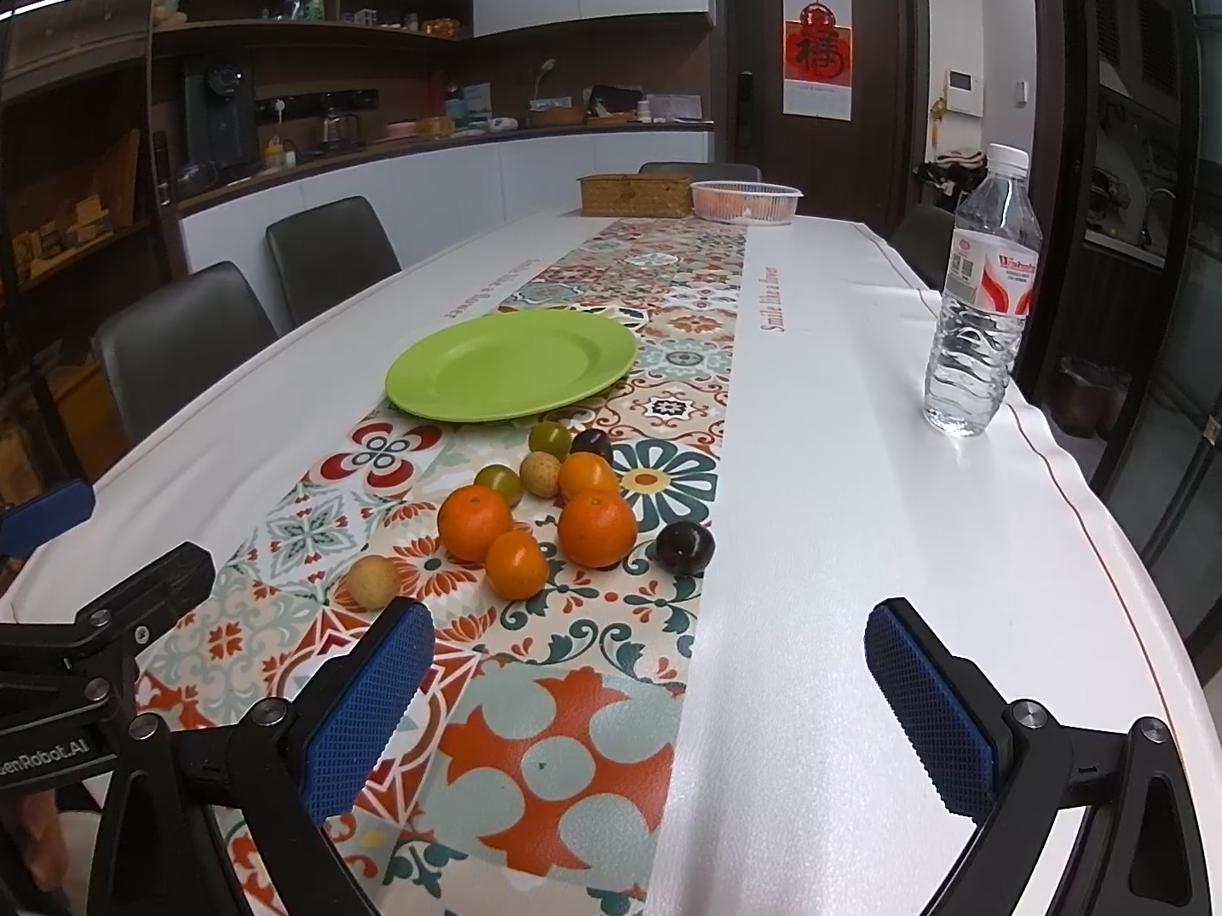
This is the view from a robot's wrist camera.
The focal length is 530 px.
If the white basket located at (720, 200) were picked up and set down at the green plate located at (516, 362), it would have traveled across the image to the left.
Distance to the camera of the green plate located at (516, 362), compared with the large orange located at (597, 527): farther.
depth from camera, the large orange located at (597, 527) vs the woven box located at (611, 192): closer
